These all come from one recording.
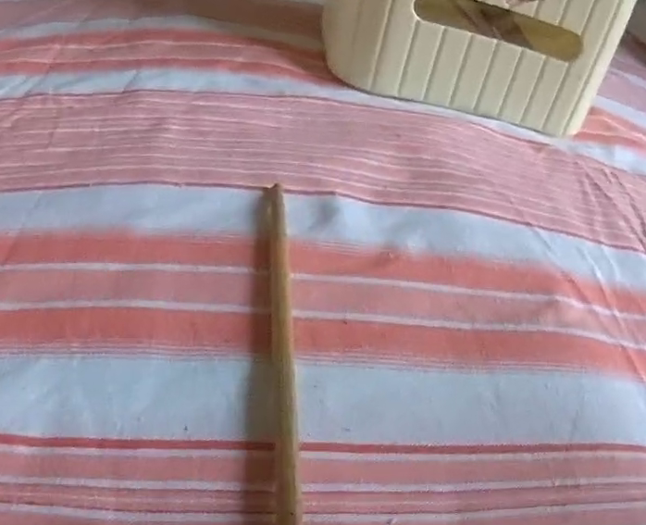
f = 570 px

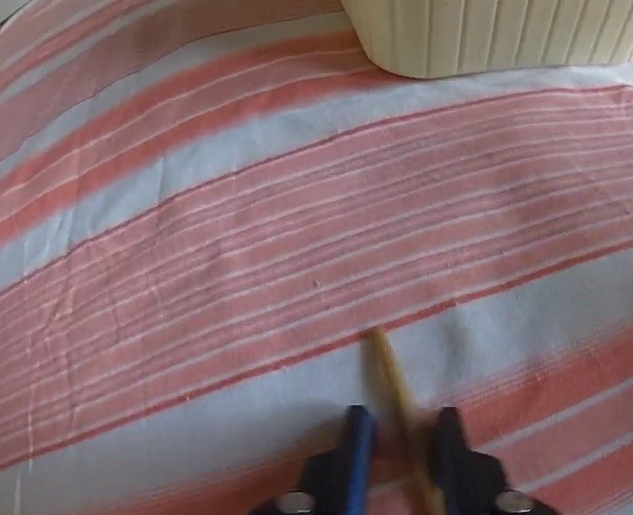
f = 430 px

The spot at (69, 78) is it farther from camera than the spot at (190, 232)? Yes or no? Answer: yes
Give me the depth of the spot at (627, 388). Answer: I'd estimate 10.5cm.
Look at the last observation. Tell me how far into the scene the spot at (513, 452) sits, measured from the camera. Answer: Its depth is about 10.5cm.
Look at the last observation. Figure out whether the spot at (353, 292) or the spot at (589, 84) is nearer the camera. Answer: The spot at (353, 292) is closer to the camera.
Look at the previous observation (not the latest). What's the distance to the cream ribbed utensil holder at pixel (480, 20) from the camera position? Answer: I'd say 27.6cm.
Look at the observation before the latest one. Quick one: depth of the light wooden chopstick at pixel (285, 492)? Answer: The light wooden chopstick at pixel (285, 492) sits about 12.7cm away.
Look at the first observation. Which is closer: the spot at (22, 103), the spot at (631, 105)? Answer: It looks like the spot at (22, 103) is nearer.
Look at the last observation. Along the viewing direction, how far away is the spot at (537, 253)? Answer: Approximately 13.2cm.
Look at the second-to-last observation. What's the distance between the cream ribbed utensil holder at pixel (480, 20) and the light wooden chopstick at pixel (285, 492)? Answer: Looks like 25.4cm.
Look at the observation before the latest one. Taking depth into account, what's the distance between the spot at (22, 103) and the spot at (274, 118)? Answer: They're about 12.2cm apart.
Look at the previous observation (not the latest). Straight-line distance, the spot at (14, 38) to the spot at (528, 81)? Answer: Just about 30.3cm.
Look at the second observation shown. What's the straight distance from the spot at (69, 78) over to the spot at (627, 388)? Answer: They're about 35.1cm apart.
